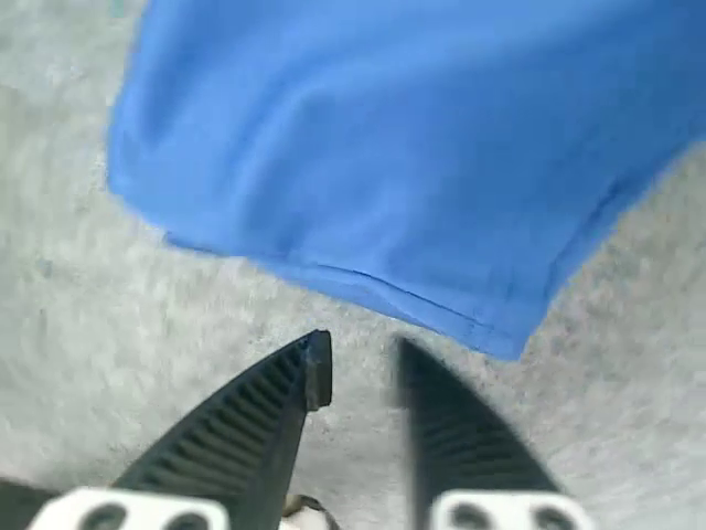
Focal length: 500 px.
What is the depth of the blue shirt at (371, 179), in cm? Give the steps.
True size ~ 20.5 cm
Edges: (107, 179), (653, 179)
Size in pixels = 653 - 107 = 546 px
Depth = focal length * true size / size in pixels = 500 * 20.5 / 546 = 18.8 cm
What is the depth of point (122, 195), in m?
0.19
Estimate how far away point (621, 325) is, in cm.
21.2
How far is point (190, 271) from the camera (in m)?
0.21
